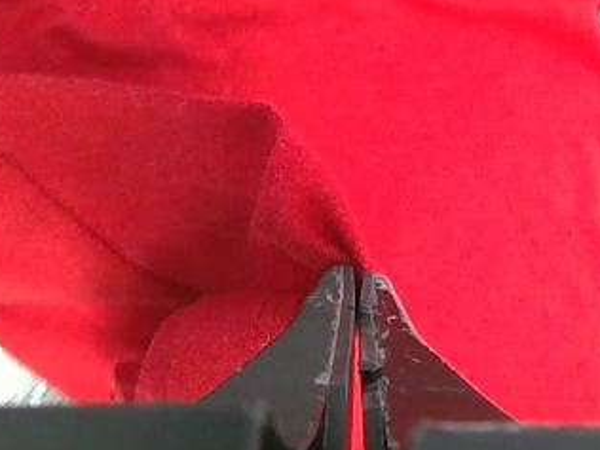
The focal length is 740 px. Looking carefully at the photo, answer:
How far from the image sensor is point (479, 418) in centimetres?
7.8

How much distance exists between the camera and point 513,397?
43.5 cm

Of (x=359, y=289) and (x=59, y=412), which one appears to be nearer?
(x=59, y=412)

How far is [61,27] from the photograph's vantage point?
0.964 ft

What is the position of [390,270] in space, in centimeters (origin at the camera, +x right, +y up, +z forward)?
(4.7, -2.3, 38.0)

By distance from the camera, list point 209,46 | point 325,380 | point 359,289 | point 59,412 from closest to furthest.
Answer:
point 59,412 < point 325,380 < point 359,289 < point 209,46

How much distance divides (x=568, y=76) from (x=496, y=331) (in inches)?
6.05

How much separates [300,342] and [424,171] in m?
0.29

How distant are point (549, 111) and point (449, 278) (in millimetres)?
114

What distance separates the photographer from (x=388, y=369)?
94 millimetres

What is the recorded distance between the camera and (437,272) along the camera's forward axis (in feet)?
1.29

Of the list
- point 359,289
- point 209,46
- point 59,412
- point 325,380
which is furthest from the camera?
point 209,46

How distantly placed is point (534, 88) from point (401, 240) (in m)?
0.12

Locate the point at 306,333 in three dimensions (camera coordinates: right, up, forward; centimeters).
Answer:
(0.1, -1.6, 10.9)

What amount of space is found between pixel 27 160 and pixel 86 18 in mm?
115

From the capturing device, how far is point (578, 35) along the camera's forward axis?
400mm

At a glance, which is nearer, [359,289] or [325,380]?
[325,380]

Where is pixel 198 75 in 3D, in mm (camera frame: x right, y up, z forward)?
(-43, 64, 320)

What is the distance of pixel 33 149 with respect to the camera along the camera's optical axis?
202mm

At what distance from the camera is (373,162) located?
1.202ft

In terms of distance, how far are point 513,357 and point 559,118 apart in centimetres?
14.3

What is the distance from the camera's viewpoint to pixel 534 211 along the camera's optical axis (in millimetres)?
420
